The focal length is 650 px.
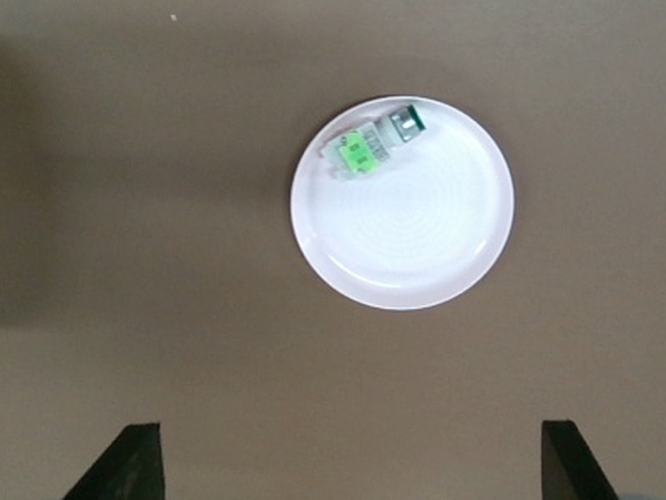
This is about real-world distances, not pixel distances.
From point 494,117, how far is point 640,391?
301 mm

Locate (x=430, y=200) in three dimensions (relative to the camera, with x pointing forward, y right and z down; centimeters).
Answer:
(54.4, 8.4, -4.3)

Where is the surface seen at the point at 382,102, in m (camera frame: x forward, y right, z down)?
(0.501, 0.040, -0.117)

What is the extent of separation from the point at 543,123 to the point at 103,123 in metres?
0.36

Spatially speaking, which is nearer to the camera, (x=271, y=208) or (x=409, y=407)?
(x=271, y=208)

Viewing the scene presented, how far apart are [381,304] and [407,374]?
0.08m

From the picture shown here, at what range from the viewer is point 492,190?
53.4 cm

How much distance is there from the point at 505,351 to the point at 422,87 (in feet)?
0.83

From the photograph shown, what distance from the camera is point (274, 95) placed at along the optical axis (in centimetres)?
52.3

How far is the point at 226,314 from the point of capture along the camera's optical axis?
59.4 cm

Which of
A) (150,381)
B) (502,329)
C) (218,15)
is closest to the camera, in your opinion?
(218,15)

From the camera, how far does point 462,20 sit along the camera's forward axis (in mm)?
491

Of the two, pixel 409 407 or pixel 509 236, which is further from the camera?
pixel 409 407

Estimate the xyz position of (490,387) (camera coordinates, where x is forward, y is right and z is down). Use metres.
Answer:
(0.603, 0.149, 0.129)

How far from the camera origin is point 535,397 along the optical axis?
60.4 cm

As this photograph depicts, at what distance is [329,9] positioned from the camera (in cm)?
49.6

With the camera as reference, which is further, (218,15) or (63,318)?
(63,318)

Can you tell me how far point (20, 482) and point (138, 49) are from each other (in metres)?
0.44

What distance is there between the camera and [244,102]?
526 millimetres

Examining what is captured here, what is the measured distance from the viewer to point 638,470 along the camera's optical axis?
62.5cm

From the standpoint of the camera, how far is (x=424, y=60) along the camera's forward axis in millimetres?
505

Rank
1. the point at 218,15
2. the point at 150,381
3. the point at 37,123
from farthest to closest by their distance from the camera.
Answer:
the point at 150,381
the point at 37,123
the point at 218,15

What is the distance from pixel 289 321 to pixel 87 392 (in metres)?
0.20
